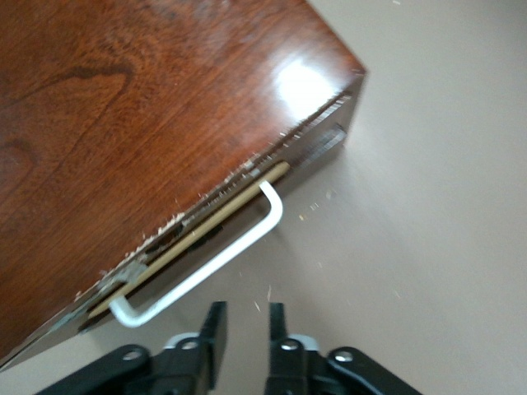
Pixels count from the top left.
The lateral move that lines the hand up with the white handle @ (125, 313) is 10.6 centimetres left.
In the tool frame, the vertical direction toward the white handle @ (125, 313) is down.
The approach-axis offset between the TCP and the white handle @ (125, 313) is 9.5 centimetres.
